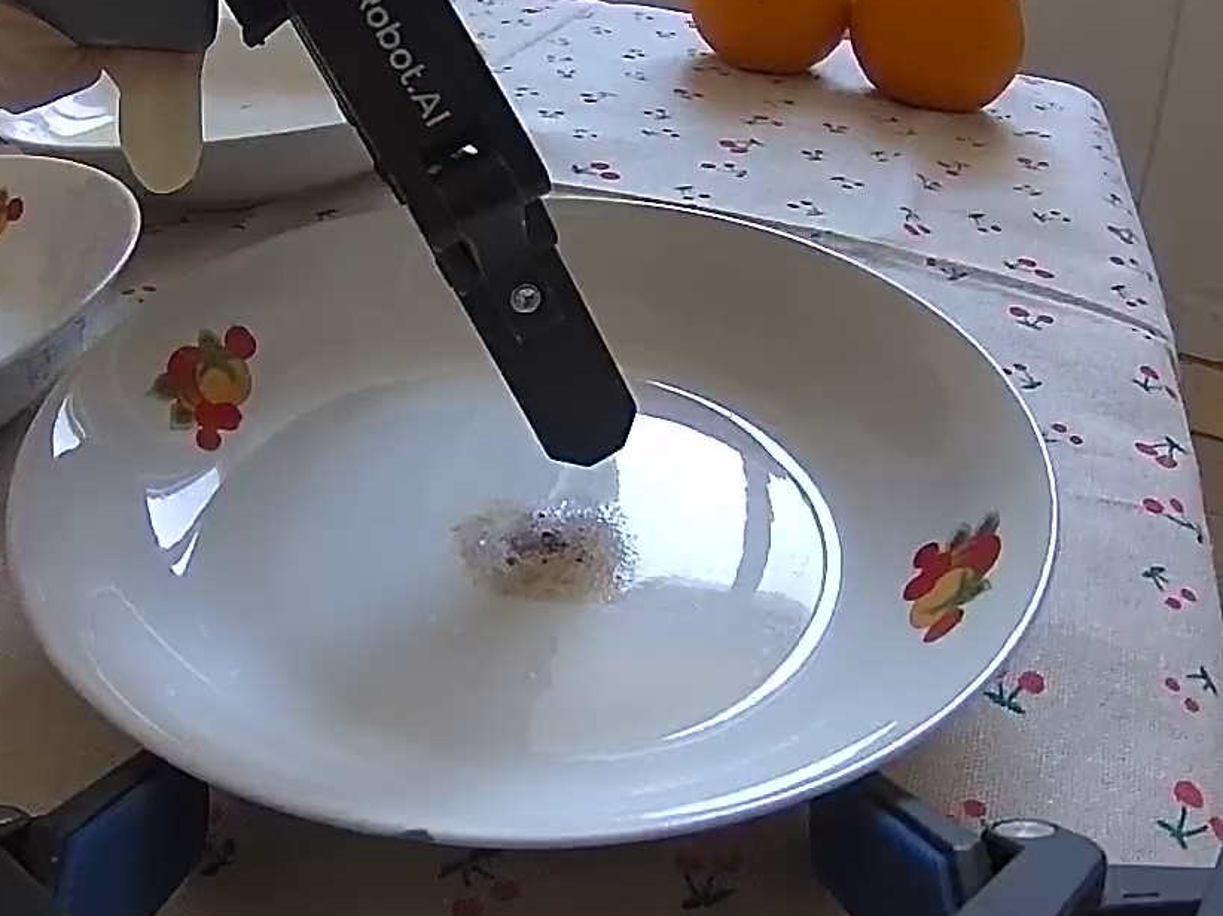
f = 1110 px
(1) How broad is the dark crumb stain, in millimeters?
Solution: Looks like 28 mm.
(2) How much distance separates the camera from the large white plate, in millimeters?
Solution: I'd estimate 166 mm.
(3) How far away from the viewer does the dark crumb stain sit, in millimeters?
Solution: It's 184 mm away.
